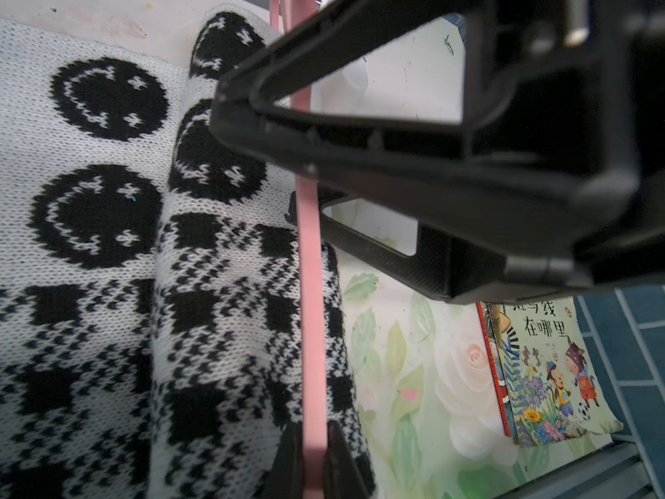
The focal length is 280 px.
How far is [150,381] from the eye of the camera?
13.6 centimetres

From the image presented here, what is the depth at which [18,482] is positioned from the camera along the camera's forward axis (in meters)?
0.103

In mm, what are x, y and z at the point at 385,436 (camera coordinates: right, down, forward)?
(40, 132, 209)

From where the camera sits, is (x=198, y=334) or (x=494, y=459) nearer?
(x=198, y=334)

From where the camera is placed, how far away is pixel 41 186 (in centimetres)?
14.1

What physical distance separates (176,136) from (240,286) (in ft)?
0.374

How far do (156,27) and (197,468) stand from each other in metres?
0.290

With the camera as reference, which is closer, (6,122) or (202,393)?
(202,393)

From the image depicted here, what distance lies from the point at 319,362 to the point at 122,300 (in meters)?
0.122

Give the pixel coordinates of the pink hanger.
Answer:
(308, 302)

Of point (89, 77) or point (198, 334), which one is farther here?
point (89, 77)

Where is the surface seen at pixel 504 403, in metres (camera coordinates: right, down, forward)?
(0.169, 0.142, 0.280)

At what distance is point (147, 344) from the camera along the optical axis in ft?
0.461

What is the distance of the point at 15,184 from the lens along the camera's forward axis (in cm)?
13.6

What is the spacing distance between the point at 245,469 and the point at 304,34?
0.484 ft

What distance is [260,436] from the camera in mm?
122

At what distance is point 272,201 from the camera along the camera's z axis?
0.559ft

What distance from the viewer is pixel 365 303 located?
0.785 ft
